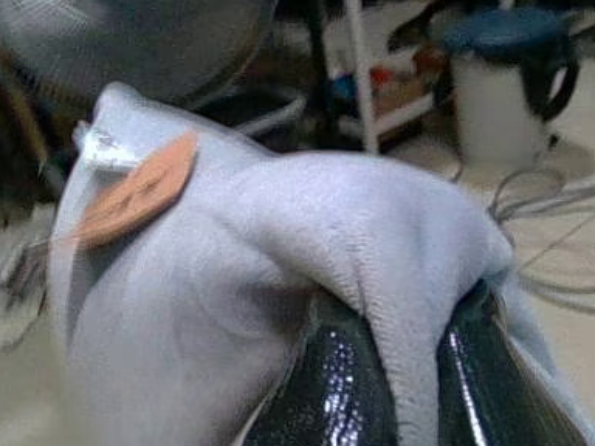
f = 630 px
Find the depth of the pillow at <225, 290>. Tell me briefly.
I'd estimate 11.0 centimeters.

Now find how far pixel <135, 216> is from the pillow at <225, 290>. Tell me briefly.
The distance is about 6.9 centimeters.

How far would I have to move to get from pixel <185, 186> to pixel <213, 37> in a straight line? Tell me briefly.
Roughly 80.7 centimeters.

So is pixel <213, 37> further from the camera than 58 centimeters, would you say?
yes

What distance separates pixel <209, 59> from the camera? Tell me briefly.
93.1 centimeters.

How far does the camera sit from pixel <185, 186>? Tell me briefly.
I'd say 15.9 centimeters.

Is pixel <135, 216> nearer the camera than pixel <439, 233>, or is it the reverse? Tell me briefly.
Pixel <439, 233>.

